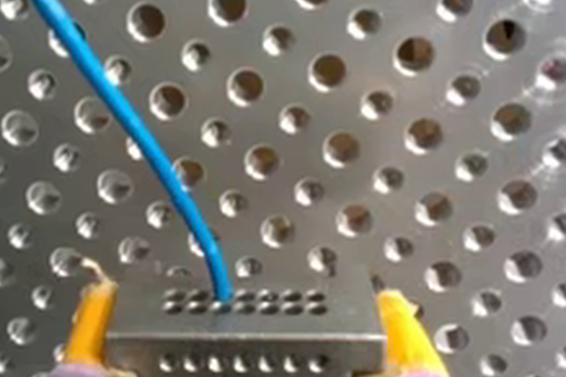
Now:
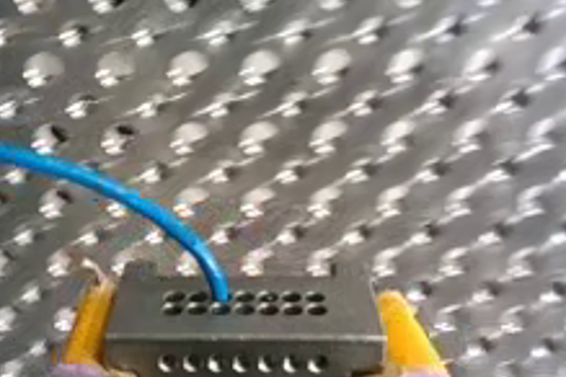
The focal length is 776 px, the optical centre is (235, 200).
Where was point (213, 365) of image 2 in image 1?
moved
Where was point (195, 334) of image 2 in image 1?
moved
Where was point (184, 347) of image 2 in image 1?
moved
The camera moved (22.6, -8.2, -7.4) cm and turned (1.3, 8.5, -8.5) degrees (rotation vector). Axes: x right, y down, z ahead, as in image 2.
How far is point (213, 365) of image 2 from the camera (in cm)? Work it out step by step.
Same point in image 1: it moved, so can't triangulate
Depth by eye ≈ 11.4 cm
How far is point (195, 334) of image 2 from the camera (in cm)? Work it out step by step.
Same point in image 1: it moved, so can't triangulate
Depth by eye ≈ 11.3 cm
